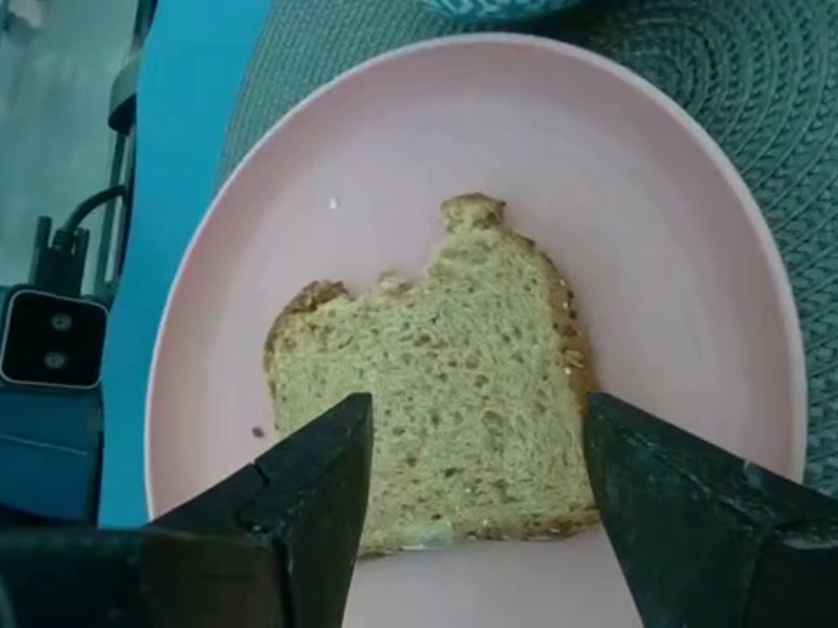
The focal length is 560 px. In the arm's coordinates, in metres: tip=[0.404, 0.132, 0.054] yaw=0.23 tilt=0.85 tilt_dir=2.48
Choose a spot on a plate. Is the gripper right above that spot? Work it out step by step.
Plate: at (507, 116)
Going straight down, the gripper lands at: (541, 424)
Error right in the picture ≈ -0.005 m
Error up in the picture ≈ 0.084 m
Picture right, in the arm's axes = (cos(yaw), sin(yaw)) = (cos(0.23), sin(0.23)) = (0.974, 0.228)
Picture up, in the arm's axes = (-sin(yaw), cos(yaw)) = (-0.228, 0.974)
Move = error right × picture right + error up × picture up = -0.005 × (0.974, 0.228) + 0.084 × (-0.228, 0.974) = (-0.024, 0.081) m
Target = tip + move = (0.404, 0.132) + (-0.024, 0.081) = (0.380, 0.213) m
Length of the move = √((-0.024)² + 0.081²) = 0.084 m
Lined up (within 0.02 m)? 0.084 ≥ 0.02, so no
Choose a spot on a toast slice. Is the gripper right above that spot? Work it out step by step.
Toast slice: at (463, 348)
Going straight down, the gripper lands at: (541, 424)
Error right in the picture ≈ -0.021 m
Error up in the picture ≈ 0.020 m
Picture right, in the arm's axes = (cos(yaw), sin(yaw)) = (cos(0.23), sin(0.23)) = (0.974, 0.228)
Picture up, in the arm's axes = (-sin(yaw), cos(yaw)) = (-0.228, 0.974)
Move = error right × picture right + error up × picture up = -0.021 × (0.974, 0.228) + 0.020 × (-0.228, 0.974) = (-0.025, 0.015) m
Target = tip + move = (0.404, 0.132) + (-0.025, 0.015) = (0.379, 0.147) m
Length of the move = √((-0.025)² + 0.015²) = 0.029 m
Lined up (within 0.02 m)? 0.029 ≥ 0.02, so no
